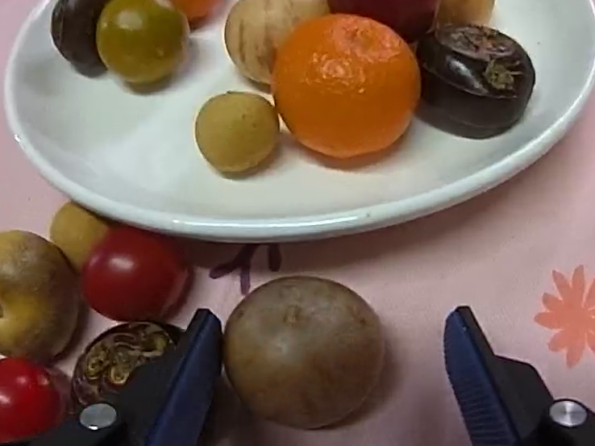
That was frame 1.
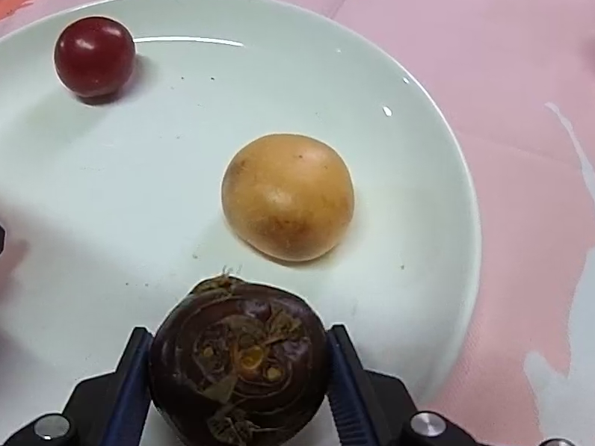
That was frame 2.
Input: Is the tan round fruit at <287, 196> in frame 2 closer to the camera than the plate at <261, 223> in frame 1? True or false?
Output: false
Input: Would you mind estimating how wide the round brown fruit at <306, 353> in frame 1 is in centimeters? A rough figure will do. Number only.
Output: 4
